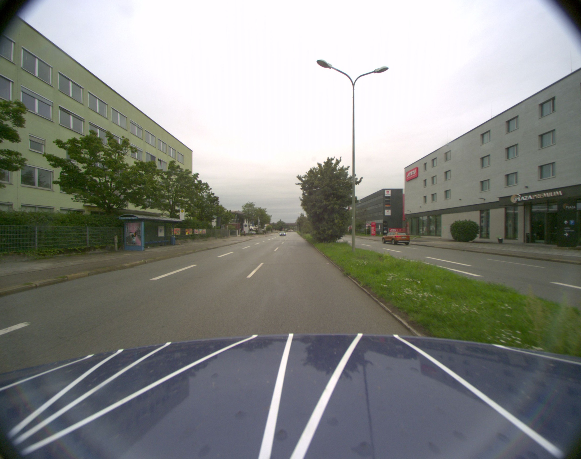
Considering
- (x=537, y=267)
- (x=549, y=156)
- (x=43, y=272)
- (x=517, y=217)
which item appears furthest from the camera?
(x=517, y=217)

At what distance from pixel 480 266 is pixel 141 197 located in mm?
22195

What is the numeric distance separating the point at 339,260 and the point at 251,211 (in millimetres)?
60605

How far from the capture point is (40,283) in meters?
6.80

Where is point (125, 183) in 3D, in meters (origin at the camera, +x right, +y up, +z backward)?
(-12.79, 3.71, -15.72)

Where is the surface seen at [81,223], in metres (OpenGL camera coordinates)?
(-13.11, 0.53, -12.71)

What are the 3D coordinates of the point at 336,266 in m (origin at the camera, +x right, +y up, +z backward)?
(1.80, -1.41, -8.24)

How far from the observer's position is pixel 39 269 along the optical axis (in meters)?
8.73

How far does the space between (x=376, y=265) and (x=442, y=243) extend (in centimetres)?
2197

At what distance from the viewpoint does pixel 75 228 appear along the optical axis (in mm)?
12297

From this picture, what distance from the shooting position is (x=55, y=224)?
11220mm

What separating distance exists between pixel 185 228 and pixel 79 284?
58.7ft

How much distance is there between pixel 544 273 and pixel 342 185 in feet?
43.8

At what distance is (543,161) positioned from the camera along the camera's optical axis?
66.3 feet

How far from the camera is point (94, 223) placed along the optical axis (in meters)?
13.4

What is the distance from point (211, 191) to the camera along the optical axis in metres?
33.1

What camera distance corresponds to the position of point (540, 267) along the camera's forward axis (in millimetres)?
9785

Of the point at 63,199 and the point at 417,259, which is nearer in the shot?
the point at 417,259

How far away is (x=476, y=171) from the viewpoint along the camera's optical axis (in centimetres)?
2774

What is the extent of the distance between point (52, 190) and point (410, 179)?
5440 cm

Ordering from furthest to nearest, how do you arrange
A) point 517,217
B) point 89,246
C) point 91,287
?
1. point 517,217
2. point 89,246
3. point 91,287

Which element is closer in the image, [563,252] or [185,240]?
[563,252]

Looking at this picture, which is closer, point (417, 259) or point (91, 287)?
point (91, 287)
